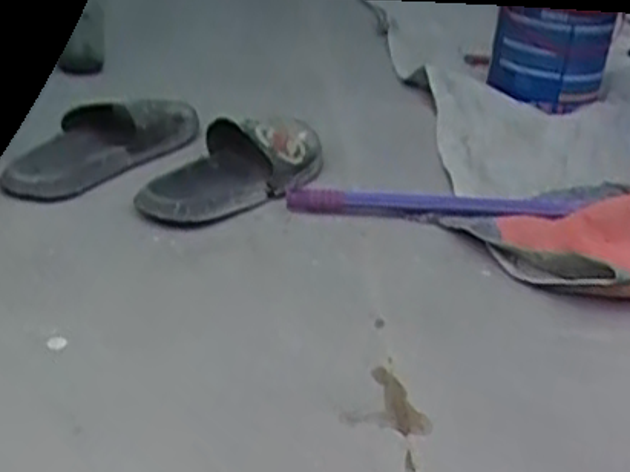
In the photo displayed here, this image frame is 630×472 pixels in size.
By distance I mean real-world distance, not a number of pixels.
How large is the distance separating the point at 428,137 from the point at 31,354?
615mm

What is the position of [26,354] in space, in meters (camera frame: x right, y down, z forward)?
(-0.226, 0.093, 0.701)

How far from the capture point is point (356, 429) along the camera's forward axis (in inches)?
26.18

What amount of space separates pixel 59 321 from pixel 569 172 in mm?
587

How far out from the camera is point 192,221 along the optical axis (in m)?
0.88

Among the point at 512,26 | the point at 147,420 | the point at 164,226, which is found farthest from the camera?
the point at 512,26

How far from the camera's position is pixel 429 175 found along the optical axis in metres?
1.08

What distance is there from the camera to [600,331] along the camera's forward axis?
2.637ft

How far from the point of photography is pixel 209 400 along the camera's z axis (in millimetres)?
669

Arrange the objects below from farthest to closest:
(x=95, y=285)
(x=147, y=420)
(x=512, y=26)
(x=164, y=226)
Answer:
(x=512, y=26), (x=164, y=226), (x=95, y=285), (x=147, y=420)

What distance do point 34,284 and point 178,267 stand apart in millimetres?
129

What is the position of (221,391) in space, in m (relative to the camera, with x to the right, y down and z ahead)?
(-0.071, 0.119, 0.679)

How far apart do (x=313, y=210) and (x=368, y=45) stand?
1.540ft

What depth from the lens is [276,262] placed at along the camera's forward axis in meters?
0.85

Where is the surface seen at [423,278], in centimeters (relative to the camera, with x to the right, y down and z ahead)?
(10.3, 4.0, 83.5)

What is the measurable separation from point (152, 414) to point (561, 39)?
66.3 cm

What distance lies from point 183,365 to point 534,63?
61.7 cm

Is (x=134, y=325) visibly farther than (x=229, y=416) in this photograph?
Yes

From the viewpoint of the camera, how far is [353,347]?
745mm

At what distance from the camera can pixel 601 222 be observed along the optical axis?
0.88 metres

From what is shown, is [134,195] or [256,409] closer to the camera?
[256,409]

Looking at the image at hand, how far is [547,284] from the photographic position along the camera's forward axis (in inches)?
33.05

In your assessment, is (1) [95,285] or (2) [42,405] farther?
(1) [95,285]
